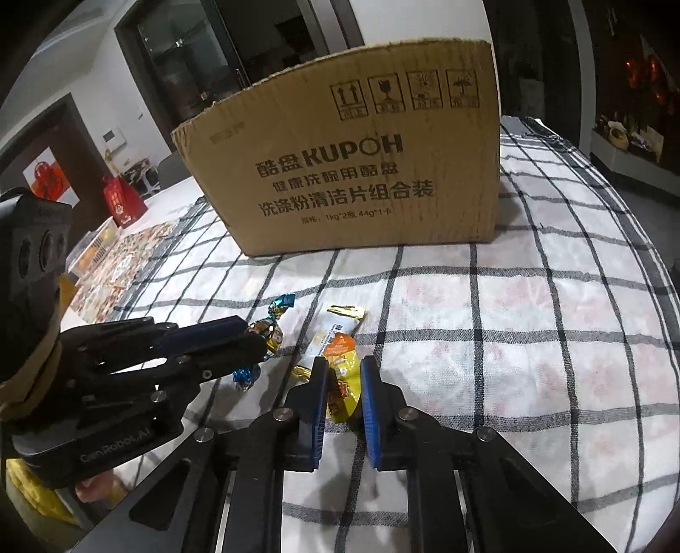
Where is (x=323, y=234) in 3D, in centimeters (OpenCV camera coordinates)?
(-1.7, -4.8, 21.1)

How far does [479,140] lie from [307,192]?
4.79 inches

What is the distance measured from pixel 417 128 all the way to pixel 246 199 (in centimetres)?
13.9

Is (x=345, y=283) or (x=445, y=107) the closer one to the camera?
(x=445, y=107)

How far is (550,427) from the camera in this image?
93 mm

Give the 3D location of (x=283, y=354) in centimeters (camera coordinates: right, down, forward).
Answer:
(-4.1, 4.2, 17.3)

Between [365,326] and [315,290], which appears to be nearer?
[365,326]

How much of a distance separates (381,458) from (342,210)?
0.535 ft

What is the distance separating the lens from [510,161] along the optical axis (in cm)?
25.4

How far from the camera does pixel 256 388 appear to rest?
0.161 metres

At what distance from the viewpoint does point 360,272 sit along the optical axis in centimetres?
20.2

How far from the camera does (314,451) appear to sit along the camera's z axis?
0.224ft

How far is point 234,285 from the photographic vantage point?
0.783 feet

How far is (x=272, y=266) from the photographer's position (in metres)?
0.237

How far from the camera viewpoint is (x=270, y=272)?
0.233 m

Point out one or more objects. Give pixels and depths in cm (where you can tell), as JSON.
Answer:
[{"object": "foil candy", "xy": [272, 331], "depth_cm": 14.9}, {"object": "red gift bag", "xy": [123, 203]}, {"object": "yellow snack packet", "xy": [340, 383], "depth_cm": 12.3}]

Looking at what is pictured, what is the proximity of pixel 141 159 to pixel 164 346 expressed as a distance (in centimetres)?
244.3
